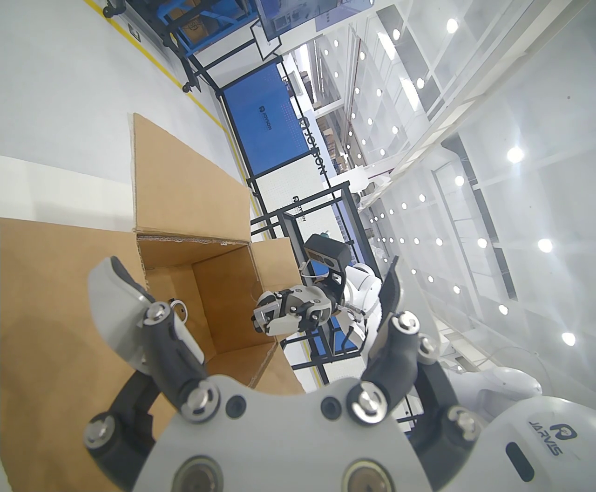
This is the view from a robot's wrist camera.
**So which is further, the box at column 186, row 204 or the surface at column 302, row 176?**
The surface at column 302, row 176

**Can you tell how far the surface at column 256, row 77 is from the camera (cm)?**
Approx. 313.6 centimeters

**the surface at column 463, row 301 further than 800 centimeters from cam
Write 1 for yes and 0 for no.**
0

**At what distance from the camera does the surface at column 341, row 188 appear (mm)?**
Approx. 1030 millimeters

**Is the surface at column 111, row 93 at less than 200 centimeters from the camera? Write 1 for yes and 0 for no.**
1

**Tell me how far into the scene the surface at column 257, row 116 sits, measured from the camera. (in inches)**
Approx. 124.9 inches

